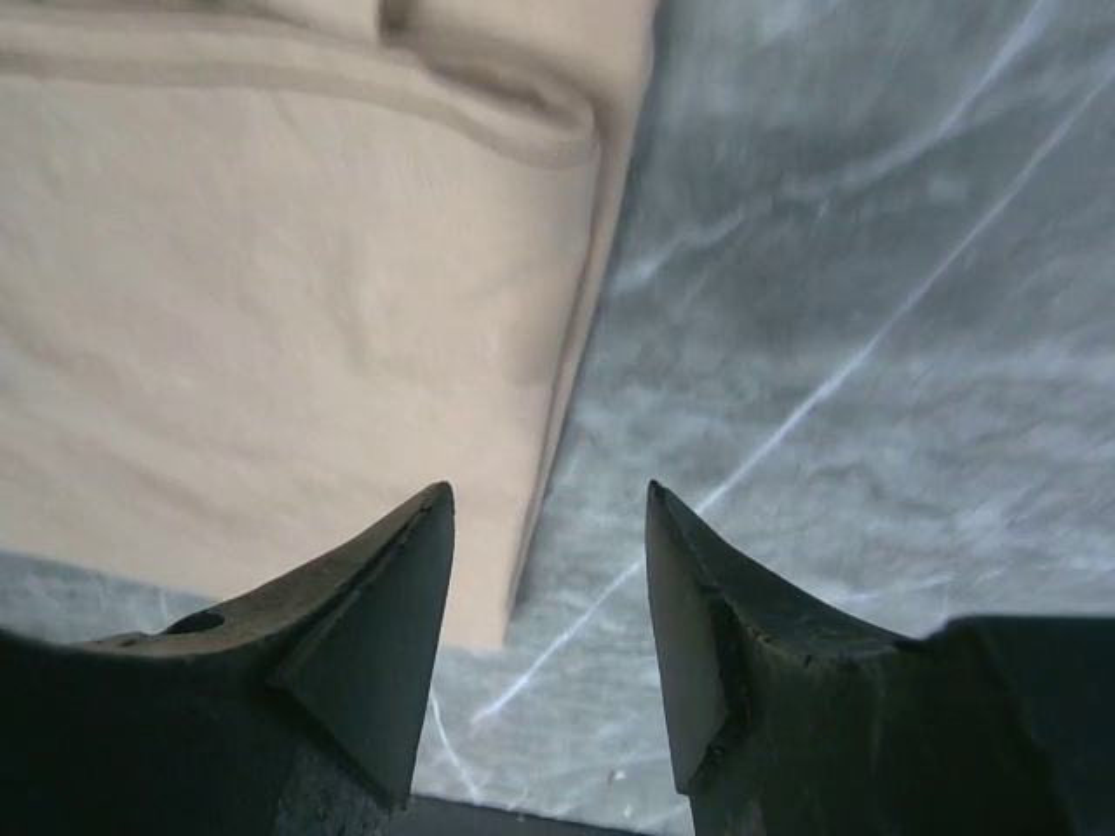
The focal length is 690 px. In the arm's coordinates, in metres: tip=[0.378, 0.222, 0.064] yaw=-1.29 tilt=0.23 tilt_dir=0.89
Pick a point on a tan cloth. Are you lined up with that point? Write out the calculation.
Tan cloth: pixel (297, 251)
Spot straight below the gripper: (576, 371)
Offset right in the image: about -0.071 m
Offset up in the image: about 0.032 m
Image right, in the arm's axes = (cos(yaw), sin(yaw)) = (cos(-1.29), sin(-1.29)) = (0.277, -0.961)
Image up, in the arm's axes = (-sin(yaw), cos(yaw)) = (0.961, 0.277)
Move = offset right * image right + offset up * image up = -0.071 * (0.277, -0.961) + 0.032 * (0.961, 0.277) = (0.011, 0.077) m
Target = tip + move = (0.378, 0.222) + (0.011, 0.077) = (0.389, 0.299) m
Distance to move = sqrt(0.011^2 + 0.077^2) = 0.078 m
Lined up (within 0.02 m)? 0.078 >= 0.02, so no
